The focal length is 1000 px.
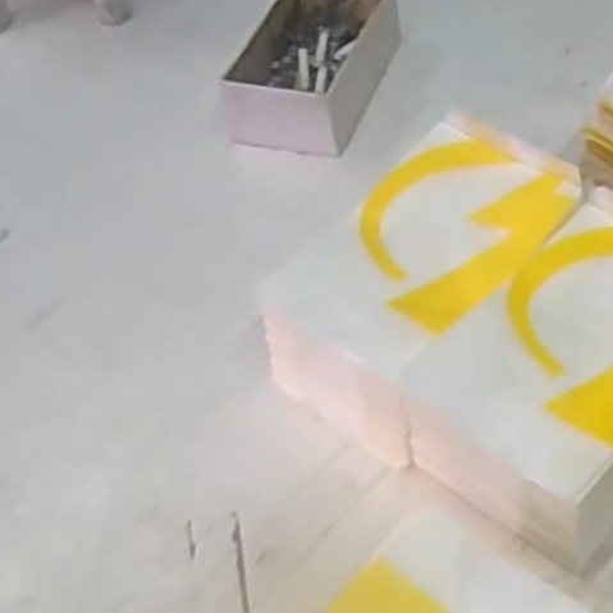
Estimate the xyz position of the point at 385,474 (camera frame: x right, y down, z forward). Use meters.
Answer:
(0.048, 0.100, 0.592)

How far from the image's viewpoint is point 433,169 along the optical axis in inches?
24.65

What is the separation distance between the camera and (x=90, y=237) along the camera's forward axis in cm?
77.3

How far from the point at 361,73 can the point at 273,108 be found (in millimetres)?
82

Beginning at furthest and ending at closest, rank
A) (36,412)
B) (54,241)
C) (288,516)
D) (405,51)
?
1. (405,51)
2. (54,241)
3. (36,412)
4. (288,516)

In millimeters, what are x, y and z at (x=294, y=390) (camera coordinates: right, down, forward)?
(-6, 54, 645)

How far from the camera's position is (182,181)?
799mm

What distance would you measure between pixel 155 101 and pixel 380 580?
1.694ft

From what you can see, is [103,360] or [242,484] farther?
[103,360]

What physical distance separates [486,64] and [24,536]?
1.681 feet

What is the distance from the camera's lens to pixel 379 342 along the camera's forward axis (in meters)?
0.55

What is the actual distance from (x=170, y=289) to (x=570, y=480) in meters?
0.35

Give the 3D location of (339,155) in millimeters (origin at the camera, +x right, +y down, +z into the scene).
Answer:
(27, -117, 778)

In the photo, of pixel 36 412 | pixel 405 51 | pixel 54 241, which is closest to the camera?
pixel 36 412

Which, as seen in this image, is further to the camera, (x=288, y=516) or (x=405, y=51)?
(x=405, y=51)

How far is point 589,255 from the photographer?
0.57m

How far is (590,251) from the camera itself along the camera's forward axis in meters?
0.57

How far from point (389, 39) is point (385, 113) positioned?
0.07 meters

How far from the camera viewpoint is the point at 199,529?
0.59 meters

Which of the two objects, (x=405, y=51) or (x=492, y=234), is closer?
(x=492, y=234)

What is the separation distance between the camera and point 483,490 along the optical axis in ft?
1.79

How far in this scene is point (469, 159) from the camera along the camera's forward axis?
0.62 m
